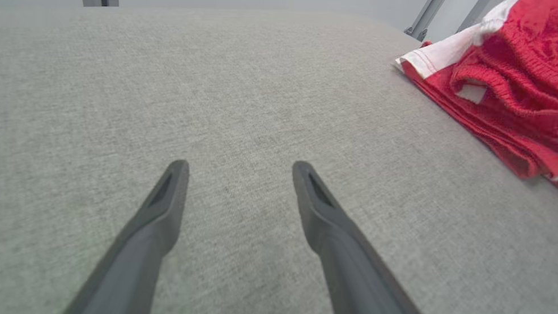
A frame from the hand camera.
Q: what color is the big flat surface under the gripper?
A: It's a plain grey.
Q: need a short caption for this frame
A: Wrist camera view of an open two-finger gripper over a mostly empty work surface, with some cloth off to one side.
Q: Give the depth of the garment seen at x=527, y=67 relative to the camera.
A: 8.7 inches
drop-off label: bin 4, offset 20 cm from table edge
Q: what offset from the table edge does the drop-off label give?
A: 20 cm
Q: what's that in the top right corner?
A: It's a crumpled piece of fabric, possibly a garment or a towel.
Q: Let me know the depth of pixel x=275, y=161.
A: 5.8 inches
